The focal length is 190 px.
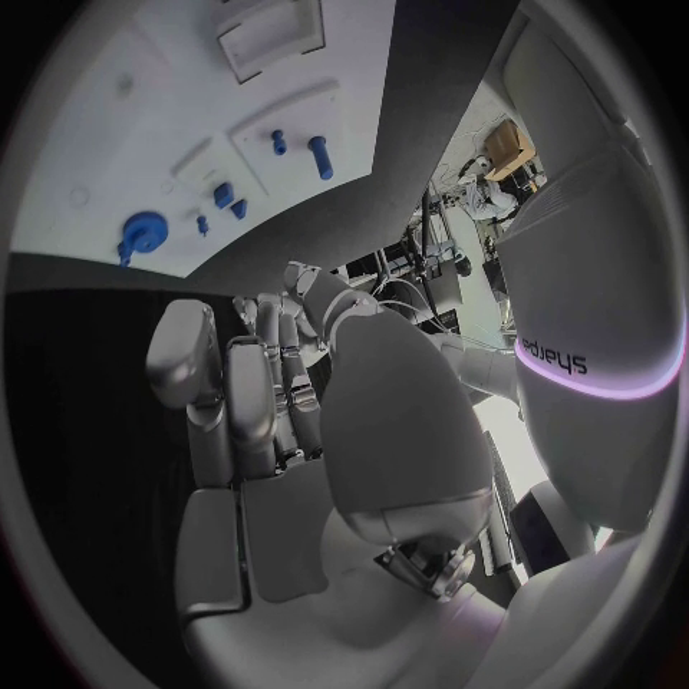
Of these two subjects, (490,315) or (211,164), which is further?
(490,315)

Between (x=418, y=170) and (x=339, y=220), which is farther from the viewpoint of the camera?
(x=339, y=220)

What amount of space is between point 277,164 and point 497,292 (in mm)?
3272

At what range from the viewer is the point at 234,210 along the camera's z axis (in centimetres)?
21.1

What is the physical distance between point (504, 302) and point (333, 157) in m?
3.497

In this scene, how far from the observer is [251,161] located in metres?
0.165

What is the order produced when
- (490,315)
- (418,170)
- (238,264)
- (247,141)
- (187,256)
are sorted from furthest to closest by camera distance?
(490,315) → (238,264) → (418,170) → (187,256) → (247,141)

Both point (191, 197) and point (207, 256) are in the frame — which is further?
point (207, 256)

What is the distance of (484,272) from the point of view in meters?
2.433

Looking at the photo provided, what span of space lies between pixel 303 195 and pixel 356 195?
11.4 centimetres

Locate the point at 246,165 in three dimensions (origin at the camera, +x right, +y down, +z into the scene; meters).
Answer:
(-0.106, -0.161, 0.167)

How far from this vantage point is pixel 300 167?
20.7cm

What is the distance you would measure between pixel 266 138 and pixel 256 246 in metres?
0.232

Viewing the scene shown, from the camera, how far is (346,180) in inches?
10.65

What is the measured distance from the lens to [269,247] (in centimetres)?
38.5

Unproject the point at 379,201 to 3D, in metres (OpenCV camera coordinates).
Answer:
(0.087, -0.251, 0.376)

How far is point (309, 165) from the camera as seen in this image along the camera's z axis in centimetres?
21.0

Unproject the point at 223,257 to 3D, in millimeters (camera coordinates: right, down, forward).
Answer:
(-233, -139, 330)

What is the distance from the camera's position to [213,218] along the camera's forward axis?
214mm

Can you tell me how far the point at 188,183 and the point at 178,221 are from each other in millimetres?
62

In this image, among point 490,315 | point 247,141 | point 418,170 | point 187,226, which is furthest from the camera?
point 490,315

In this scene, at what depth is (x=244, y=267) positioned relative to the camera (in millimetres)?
415

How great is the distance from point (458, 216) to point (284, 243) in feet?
9.963
